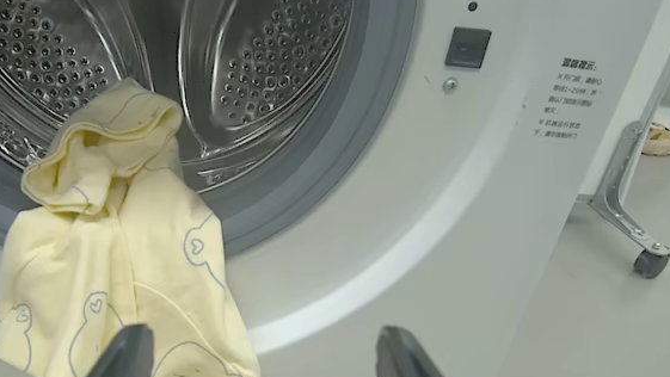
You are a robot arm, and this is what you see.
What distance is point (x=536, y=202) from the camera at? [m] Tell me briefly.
Estimated at 0.399 m.
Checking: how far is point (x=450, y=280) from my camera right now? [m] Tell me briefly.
Its depth is about 0.421 m.
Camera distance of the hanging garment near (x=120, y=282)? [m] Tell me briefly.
Depth: 0.372 m.
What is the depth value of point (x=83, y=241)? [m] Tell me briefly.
Somewhere near 0.360 m.
